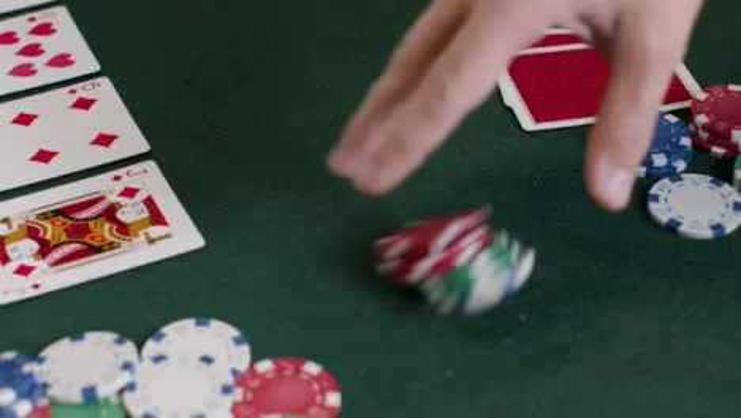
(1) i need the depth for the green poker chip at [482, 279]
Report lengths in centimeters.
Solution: Approx. 67.3 cm.
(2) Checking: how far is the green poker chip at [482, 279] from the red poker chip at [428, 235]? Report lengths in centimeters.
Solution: Approx. 2.5 cm.
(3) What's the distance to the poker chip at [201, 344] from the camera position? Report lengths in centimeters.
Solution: Approx. 67.6 cm.
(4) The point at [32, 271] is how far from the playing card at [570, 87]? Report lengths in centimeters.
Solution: Approx. 23.6 cm.
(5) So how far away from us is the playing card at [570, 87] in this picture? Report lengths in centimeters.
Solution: Approx. 79.3 cm.
